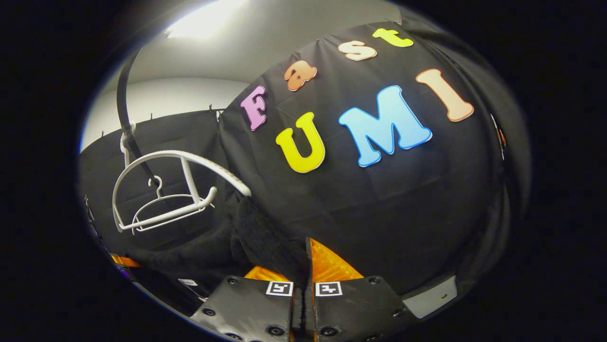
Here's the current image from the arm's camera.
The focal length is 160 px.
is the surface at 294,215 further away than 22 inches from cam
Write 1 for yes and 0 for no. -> 1
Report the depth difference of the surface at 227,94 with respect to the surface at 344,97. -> 67.5 inches
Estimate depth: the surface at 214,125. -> 46.3 inches
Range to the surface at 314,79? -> 28.0 inches
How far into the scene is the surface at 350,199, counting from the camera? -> 26.1 inches
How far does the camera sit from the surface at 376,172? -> 23.1 inches
